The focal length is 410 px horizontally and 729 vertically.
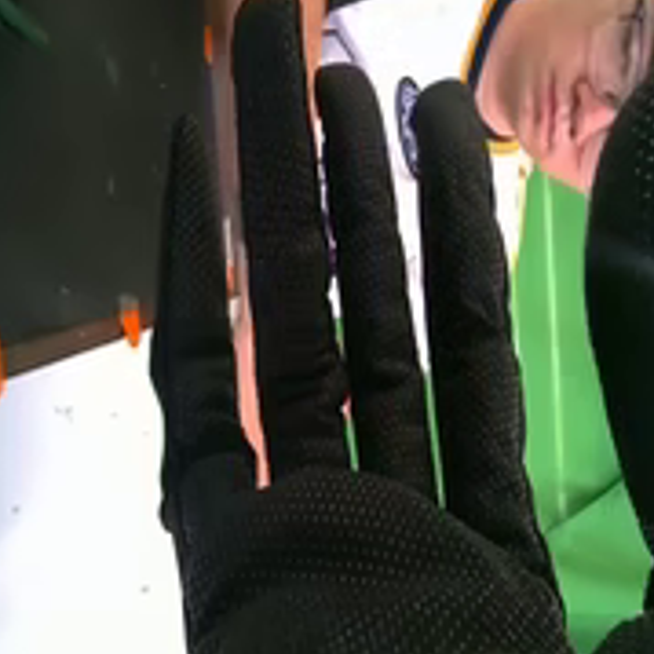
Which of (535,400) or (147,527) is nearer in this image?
(147,527)

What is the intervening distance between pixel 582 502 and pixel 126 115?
4.200ft

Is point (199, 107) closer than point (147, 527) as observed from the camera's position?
No

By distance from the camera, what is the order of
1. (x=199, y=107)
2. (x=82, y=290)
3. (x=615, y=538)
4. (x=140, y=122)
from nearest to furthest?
(x=82, y=290)
(x=140, y=122)
(x=199, y=107)
(x=615, y=538)

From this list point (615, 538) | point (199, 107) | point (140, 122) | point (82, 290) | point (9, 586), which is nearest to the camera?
point (9, 586)

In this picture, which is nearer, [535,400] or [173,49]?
[173,49]

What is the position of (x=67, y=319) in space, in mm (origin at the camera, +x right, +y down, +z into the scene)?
(-121, -2, 198)

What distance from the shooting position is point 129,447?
228mm

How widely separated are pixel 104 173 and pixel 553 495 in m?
1.257

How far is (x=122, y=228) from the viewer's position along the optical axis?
23.4 cm

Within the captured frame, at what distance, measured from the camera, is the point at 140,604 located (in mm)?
228

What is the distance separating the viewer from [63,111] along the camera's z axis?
8.03 inches

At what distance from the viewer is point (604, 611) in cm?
112.7

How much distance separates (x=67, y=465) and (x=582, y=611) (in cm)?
134.2

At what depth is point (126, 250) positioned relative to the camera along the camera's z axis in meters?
0.236

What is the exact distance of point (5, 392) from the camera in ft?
0.557

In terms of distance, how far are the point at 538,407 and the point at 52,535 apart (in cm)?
123.2

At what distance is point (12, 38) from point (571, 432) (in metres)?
1.300

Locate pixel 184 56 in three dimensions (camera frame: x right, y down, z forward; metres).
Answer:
(-0.104, -0.111, 0.303)

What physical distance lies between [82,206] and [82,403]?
5.5 centimetres

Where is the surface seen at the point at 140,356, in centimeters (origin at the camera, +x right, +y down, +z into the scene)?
(-10.6, 0.9, 24.0)

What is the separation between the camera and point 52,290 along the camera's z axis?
192 mm

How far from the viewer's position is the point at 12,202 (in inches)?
6.98
